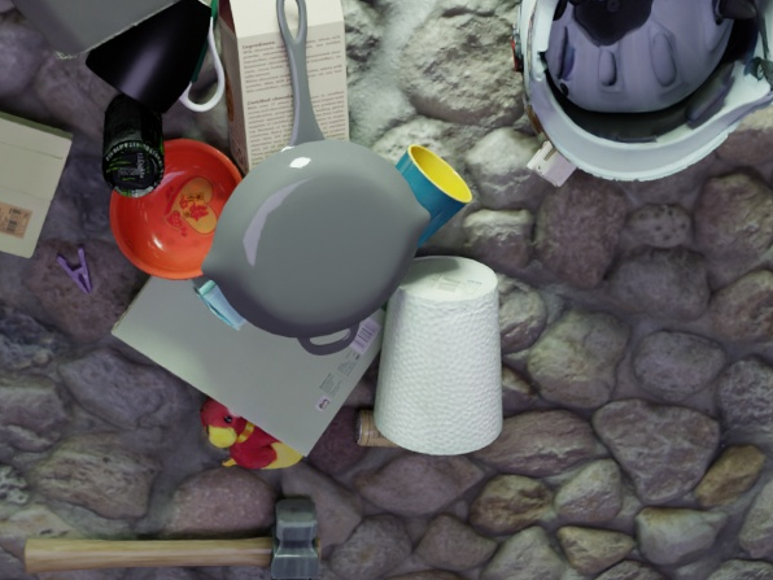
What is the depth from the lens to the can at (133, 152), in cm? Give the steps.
Edges: (135, 99), (131, 197)
Real span across the line of sight ≈ 8.5 cm
Span in the image = sqrt((135 - 131)^2 + (197 - 99)^2) = 98 px
Focal length ≈ 1190 px
Distance = focal length * real span / span in the image = 1190 * 8.5 / 98 = 103.2 cm
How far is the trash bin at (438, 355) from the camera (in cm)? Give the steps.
Edges: (438, 255), (438, 456)
Real span across the line of sight ≈ 20.1 cm
Span in the image = 456 - 255 = 201 px
Distance = focal length * real span / span in the image = 1190 * 20.1 / 201 = 119.0 cm
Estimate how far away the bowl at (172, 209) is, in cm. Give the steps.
Edges: (197, 140), (141, 270)
Real span across the line of sight ≈ 13.2 cm
Span in the image = sqrt((197 - 141)^2 + (270 - 140)^2) = 142 px
Distance = focal length * real span / span in the image = 1190 * 13.2 / 142 = 110.6 cm
